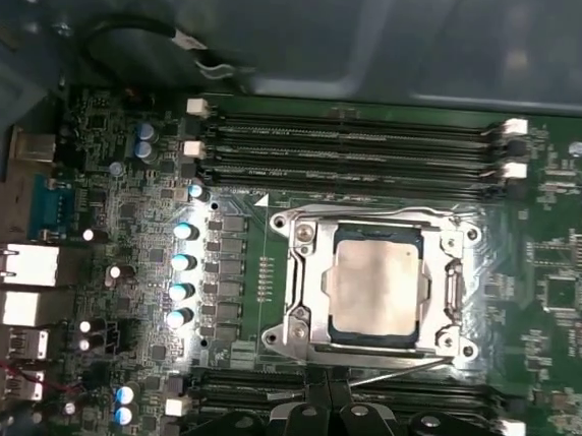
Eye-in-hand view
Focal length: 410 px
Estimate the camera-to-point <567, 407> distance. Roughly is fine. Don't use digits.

nineteen centimetres

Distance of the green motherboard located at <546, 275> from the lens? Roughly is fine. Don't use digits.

nineteen centimetres

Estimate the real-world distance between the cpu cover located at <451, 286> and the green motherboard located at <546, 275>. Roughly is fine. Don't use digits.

five centimetres

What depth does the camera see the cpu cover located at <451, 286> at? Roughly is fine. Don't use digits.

nineteen centimetres

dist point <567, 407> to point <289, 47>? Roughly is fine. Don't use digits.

twenty-one centimetres

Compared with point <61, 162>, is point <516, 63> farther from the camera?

no

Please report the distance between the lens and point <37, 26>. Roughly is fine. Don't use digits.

fourteen centimetres

